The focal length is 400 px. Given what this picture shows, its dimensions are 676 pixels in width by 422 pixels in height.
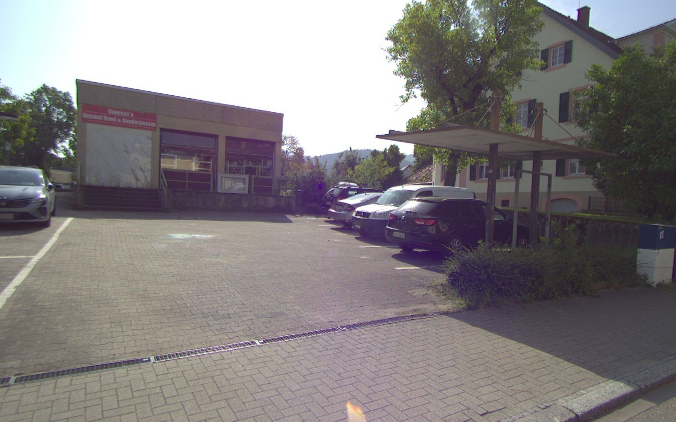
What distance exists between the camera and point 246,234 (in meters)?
10.5

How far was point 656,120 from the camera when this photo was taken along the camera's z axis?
352 inches

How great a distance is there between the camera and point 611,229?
32.1ft

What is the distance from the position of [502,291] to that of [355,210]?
6825 millimetres

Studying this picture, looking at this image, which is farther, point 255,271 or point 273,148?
point 273,148

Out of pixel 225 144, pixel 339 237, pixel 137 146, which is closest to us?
pixel 339 237

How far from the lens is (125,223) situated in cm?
1058

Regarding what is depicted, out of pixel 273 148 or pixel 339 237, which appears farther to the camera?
pixel 273 148

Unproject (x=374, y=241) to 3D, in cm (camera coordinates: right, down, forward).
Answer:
(99, 81, 1081)

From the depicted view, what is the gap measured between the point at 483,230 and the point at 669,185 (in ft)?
17.5

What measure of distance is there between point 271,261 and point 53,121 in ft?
230

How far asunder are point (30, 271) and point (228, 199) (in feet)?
43.5

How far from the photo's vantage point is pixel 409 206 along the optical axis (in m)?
9.41

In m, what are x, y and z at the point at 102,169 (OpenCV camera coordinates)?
(-10.72, -1.83, 17.66)

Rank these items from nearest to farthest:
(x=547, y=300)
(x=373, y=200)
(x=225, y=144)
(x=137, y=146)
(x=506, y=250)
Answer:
1. (x=547, y=300)
2. (x=506, y=250)
3. (x=373, y=200)
4. (x=137, y=146)
5. (x=225, y=144)

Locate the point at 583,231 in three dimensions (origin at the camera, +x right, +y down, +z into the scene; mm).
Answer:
(6363, 523, 10478)

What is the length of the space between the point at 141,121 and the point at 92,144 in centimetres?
231

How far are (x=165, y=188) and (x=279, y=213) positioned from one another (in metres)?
5.07

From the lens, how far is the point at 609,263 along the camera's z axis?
767 cm

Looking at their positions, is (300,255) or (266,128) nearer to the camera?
(300,255)

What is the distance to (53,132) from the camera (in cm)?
6360

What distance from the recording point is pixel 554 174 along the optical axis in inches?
957

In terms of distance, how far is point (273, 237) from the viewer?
34.0ft
